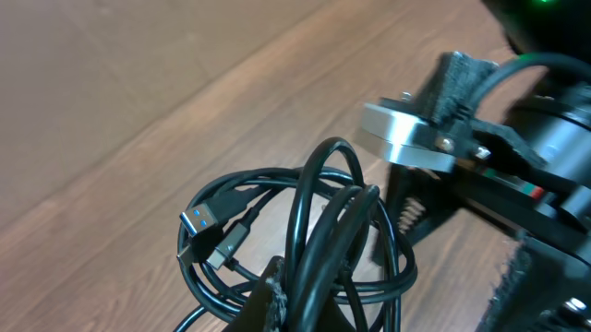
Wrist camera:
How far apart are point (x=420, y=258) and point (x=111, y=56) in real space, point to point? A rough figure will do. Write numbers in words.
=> twenty-three inches
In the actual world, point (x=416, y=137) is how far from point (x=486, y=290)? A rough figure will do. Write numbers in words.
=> sixteen inches
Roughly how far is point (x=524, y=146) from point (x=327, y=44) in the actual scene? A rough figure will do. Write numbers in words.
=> twenty-three inches
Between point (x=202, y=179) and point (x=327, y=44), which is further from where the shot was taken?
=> point (x=327, y=44)
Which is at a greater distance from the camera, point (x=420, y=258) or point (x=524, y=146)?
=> point (x=420, y=258)
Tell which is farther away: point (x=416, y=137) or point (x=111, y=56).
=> point (x=111, y=56)
